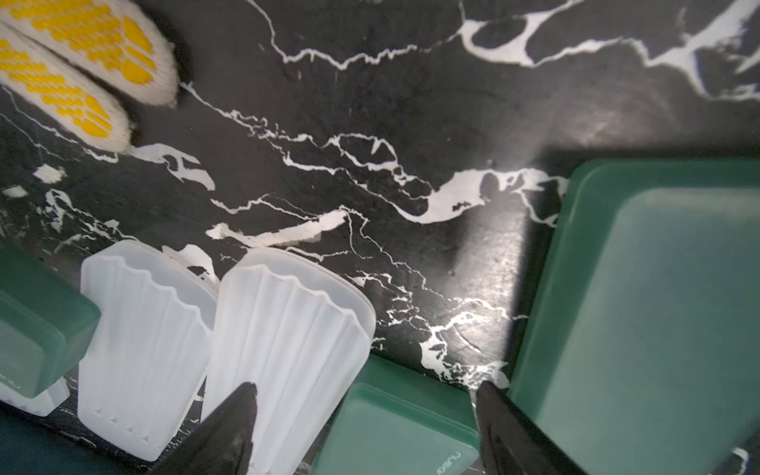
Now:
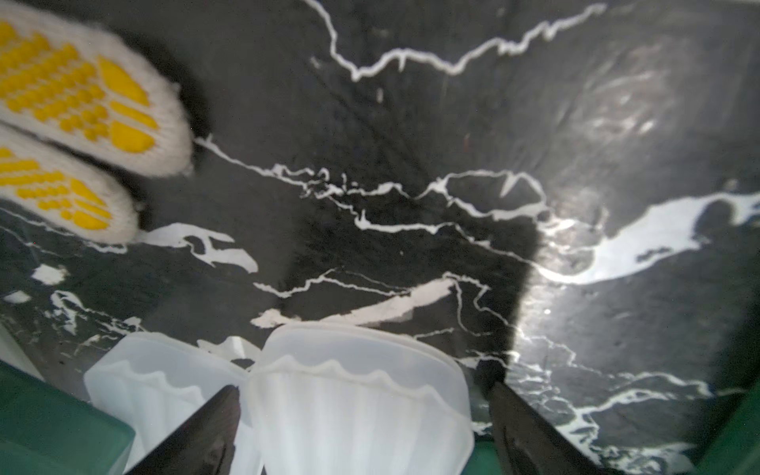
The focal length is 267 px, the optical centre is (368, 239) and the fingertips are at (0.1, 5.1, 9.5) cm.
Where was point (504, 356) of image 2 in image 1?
[382, 277]
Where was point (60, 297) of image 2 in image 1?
[54, 195]
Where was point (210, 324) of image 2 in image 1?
[174, 232]
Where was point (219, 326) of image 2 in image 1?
[180, 234]
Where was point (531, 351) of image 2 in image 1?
[398, 275]
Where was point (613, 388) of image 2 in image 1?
[451, 309]
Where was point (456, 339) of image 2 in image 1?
[349, 260]
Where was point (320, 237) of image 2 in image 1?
[259, 168]
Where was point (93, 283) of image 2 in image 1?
[85, 186]
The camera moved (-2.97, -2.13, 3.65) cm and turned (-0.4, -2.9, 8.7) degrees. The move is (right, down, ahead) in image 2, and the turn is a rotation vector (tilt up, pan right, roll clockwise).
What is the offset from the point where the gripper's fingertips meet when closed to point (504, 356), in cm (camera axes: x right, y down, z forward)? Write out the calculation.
Same point in image 1: (382, 277)
Lens distortion: small
With the camera's turn undone = (382, 277) rotated by (0.4, 2.9, -8.7) degrees = (401, 272)
Shift in x = 401 - 504 = -103 px
Pixels from centre = 401 - 368 = 33 px
Depth = (focal length * move right - pixels from centre * move ahead) / shift = (267 * (-2.97) - 33 * 3.65) / (-103) = (-792.99 - 120.45) / (-103) = -913.44 / (-103) = 8.9 cm
Right of the camera: about 4.5 cm
Down from the camera: about 3.6 cm
From the fingertips = (right, down, depth) - fingertips = (4.5, 3.6, 8.9) - (0.1, 5.1, 9.5) = (4.4, -1.5, -0.6) cm
Between the fingers? maybe
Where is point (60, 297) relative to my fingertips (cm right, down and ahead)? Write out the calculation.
Same point in image 1: (54, 195)
Lens distortion: small, but non-square pixels can throw off triangulation
Depth: about 11.6 cm
Right of the camera: about -13.4 cm
Down from the camera: about 2.3 cm
From the fingertips = (right, down, depth) - fingertips = (-13.4, 2.3, 11.6) - (0.1, 5.1, 9.5) = (-13.5, -2.8, 2.1) cm
Between the fingers? no
